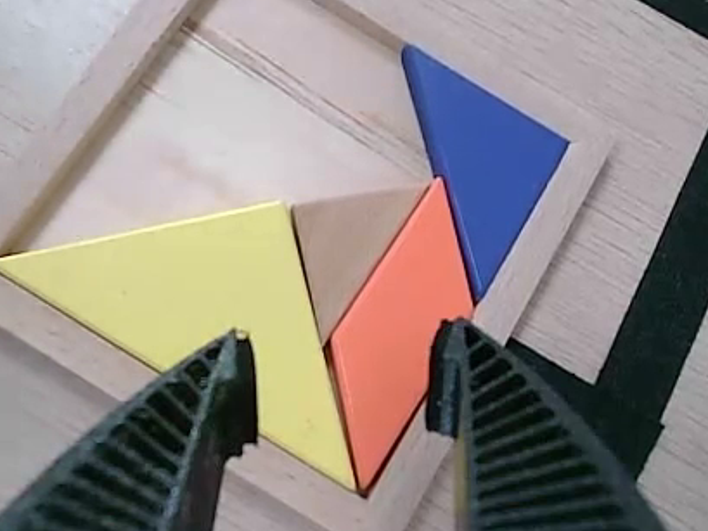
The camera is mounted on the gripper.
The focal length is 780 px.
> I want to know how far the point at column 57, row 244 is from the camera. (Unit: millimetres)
Close to 183 mm.
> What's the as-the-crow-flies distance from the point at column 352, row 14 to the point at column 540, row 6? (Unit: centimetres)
Looks like 5.4 cm.
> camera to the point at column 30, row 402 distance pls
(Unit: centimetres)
It's about 17.7 cm away.
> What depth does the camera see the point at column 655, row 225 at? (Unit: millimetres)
About 209 mm from the camera.
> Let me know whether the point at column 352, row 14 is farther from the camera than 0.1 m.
Yes
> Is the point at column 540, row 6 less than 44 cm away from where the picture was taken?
Yes
